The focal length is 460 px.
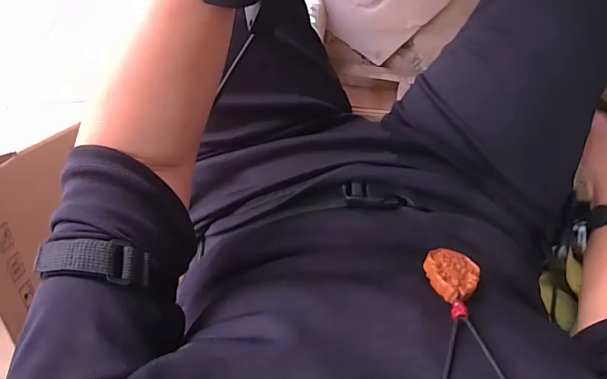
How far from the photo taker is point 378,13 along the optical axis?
28.59 inches

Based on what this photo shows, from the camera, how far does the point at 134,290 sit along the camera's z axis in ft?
0.690

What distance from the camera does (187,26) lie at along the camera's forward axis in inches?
8.82

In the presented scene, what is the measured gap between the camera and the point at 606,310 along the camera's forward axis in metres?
0.354

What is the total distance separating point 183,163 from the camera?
0.919ft

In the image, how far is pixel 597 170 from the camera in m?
0.451

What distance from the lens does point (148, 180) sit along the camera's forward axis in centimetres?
25.2

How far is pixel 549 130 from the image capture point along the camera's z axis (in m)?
0.338

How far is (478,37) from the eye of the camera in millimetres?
368
